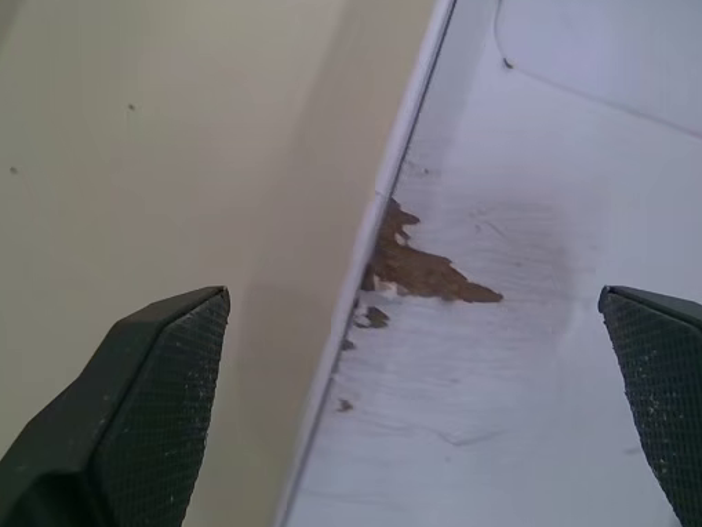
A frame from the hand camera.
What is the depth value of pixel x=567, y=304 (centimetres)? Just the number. 11.0
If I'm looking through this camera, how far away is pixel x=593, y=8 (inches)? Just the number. 4.6
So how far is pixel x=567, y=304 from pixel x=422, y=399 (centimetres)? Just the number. 3.6
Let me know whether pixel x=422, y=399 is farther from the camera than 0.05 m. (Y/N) Y.
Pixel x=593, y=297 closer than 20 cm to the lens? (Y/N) Y.
